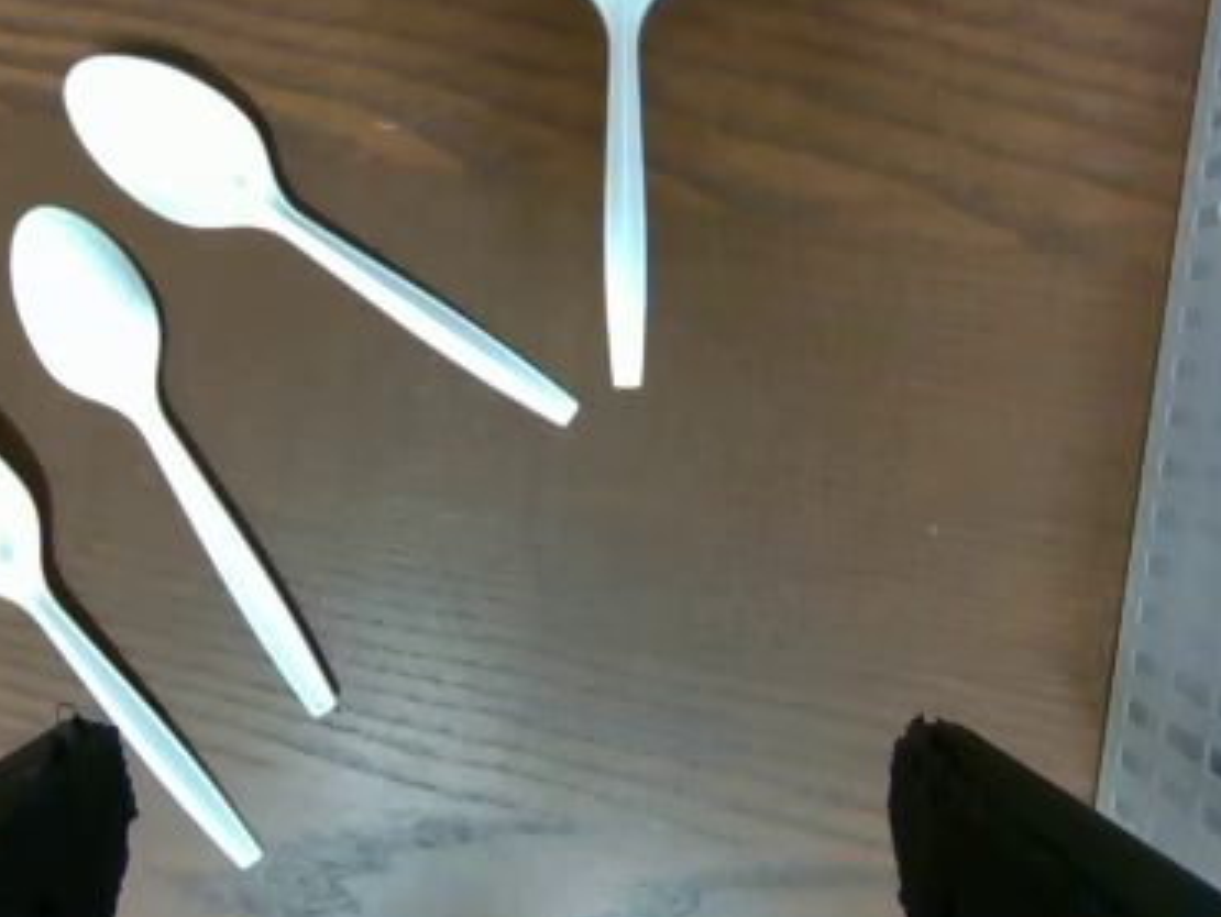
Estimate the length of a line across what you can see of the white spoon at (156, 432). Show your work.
Real size ≈ 16.9 cm
Opposite edges: (30, 211), (318, 715)
Size in pixels = √((318 − 30)² + (715 − 211)²) = 580 px
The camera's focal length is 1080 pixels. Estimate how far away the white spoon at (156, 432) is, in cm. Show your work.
Depth = focal length × real size ÷ size in pixels = 1080 × 16.9 ÷ 580 = 31.5 cm
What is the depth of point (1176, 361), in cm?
29.5
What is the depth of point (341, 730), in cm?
31.3
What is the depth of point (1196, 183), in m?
0.29
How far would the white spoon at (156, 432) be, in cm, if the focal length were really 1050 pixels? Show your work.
Depth = focal length × real size ÷ size in pixels = 1050 × 16.9 ÷ 580 = 30.6 cm
